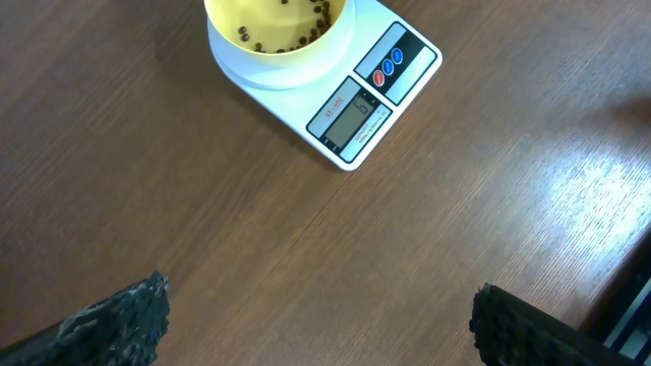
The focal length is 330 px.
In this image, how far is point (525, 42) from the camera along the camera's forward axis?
338 millimetres

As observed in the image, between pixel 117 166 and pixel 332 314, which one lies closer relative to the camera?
pixel 332 314

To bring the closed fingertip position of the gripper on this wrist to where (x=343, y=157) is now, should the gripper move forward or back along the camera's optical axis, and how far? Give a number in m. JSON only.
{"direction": "forward", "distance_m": 0.219}

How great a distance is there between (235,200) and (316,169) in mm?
87

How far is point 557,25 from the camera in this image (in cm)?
33.8

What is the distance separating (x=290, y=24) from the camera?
307 millimetres

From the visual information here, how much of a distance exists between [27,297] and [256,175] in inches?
10.21

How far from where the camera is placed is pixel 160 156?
341 millimetres

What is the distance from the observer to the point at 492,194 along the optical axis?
1.047 feet

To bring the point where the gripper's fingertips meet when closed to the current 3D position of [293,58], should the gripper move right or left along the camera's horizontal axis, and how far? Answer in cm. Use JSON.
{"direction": "left", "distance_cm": 2.6}

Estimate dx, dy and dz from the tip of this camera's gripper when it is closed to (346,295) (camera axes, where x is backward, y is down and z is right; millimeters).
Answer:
(-218, 72, 20)

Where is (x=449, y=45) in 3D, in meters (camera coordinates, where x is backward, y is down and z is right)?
(-0.341, -0.144, 0.128)

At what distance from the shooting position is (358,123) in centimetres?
31.7

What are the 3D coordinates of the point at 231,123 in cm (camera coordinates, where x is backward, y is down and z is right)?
(-34.1, -6.2, -9.8)

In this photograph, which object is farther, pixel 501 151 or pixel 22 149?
pixel 22 149

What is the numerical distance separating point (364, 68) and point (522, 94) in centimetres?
16.3

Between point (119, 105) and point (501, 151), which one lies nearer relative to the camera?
point (501, 151)

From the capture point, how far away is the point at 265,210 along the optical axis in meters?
0.327

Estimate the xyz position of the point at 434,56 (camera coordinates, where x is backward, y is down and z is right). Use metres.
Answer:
(-0.323, -0.125, 0.107)

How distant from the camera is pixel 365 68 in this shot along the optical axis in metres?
0.319

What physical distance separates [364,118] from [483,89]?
5.05 inches

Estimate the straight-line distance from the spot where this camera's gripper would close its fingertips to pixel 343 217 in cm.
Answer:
22.9

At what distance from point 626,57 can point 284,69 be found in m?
0.343

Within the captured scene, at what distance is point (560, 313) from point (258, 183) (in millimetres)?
311

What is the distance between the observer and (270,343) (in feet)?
1.019
